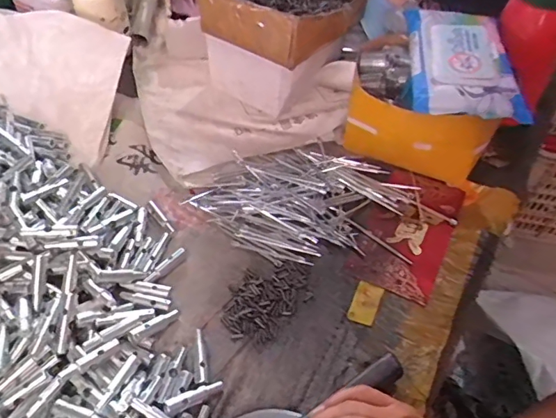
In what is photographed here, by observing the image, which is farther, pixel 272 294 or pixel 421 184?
pixel 421 184

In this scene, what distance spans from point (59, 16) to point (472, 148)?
541 mm

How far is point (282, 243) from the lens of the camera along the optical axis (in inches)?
19.56

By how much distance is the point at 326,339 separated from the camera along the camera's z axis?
43.0 cm

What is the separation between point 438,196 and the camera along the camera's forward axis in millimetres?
556

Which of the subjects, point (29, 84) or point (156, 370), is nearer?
point (156, 370)

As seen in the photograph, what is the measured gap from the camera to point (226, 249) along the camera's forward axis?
19.51 inches

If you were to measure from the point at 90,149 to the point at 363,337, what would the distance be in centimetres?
38.8

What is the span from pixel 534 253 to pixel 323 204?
1.167 meters

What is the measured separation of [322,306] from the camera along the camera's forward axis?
45.3cm

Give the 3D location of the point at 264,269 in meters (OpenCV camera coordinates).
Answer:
(-0.014, 0.062, 0.477)

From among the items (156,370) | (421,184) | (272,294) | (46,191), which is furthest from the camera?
(421,184)

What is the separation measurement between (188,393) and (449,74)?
0.408 metres

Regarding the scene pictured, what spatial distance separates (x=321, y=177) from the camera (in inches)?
21.14

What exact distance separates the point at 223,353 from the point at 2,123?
396 mm

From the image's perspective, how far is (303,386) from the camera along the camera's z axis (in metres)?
0.402

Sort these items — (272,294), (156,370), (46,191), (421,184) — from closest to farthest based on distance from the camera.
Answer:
(156,370)
(272,294)
(46,191)
(421,184)

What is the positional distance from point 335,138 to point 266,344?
29.1cm

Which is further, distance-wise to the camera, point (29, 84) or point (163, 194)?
point (29, 84)

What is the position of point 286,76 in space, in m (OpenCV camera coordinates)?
(0.010, -0.159, 0.562)

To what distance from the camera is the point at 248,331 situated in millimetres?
432

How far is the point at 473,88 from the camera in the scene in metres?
0.496

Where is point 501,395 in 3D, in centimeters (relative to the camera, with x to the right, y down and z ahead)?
(48.1, 40.1, 100.6)
